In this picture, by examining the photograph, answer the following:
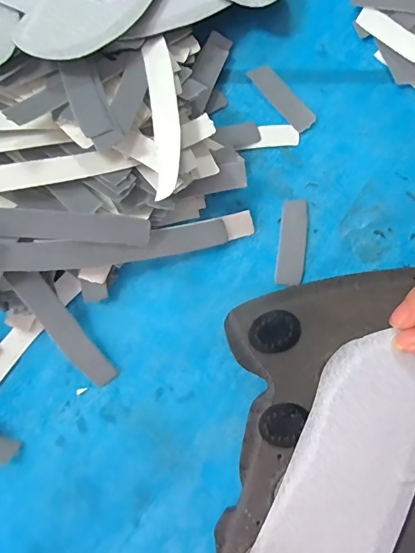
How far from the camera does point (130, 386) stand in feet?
0.68

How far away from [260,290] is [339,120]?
0.340 ft

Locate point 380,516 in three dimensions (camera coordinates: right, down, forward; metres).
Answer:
(0.076, 0.103, 0.168)

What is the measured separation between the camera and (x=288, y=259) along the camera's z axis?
0.654 feet

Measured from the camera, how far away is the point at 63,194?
192 mm

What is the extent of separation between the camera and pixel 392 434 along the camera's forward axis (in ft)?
0.56

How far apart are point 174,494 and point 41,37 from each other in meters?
0.22

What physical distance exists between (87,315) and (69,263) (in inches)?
1.22

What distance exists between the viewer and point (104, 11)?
0.20m

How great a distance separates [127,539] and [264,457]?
0.07 meters

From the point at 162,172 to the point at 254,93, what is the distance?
0.08 meters

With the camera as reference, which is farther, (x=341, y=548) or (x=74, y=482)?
(x=74, y=482)

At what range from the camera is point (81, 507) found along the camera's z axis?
196 mm

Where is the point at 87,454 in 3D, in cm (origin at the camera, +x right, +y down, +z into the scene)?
(-5.5, 8.3, 20.1)

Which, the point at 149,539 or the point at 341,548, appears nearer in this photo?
the point at 341,548

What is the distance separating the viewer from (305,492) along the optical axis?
0.575 feet

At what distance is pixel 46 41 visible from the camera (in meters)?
0.19

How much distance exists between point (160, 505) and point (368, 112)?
0.22 m

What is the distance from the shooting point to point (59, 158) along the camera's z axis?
192 mm

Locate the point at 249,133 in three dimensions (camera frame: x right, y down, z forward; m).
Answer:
(0.024, -0.079, 0.211)
